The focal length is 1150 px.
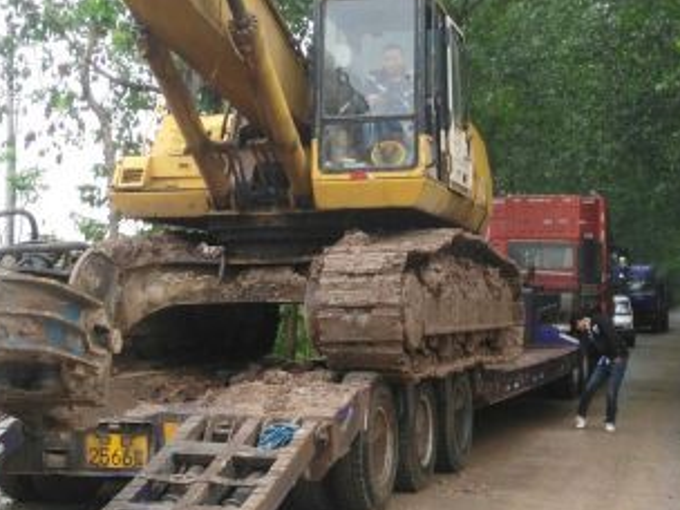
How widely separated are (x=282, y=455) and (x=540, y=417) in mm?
8792

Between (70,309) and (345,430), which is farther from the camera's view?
(345,430)

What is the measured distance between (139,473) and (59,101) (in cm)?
972

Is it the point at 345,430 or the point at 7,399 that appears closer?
the point at 7,399

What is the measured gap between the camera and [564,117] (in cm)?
2164

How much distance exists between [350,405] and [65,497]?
256 cm

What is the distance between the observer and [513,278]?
38.6ft

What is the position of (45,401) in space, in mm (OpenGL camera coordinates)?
(-1404, -700, -5517)

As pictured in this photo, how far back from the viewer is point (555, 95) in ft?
68.5

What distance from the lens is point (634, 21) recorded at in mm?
15275

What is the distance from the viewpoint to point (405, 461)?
28.7 feet

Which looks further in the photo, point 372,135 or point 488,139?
point 488,139

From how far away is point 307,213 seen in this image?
349 inches

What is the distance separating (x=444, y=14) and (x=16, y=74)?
29.9 ft

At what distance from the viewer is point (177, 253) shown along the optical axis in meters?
8.79

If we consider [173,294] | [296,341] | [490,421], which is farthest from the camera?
[490,421]

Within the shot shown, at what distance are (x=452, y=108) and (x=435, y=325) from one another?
2018mm

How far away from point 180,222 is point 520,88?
40.6 feet

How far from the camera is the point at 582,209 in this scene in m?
19.5

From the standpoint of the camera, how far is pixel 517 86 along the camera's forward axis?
67.2 feet

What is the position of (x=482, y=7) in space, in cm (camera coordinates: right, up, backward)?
(253, 440, -2051)

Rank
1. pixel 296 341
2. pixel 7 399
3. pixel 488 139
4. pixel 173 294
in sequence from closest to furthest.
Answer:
pixel 7 399 → pixel 173 294 → pixel 296 341 → pixel 488 139

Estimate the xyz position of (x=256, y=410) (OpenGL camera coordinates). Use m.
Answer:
(-0.52, -0.96, -7.12)
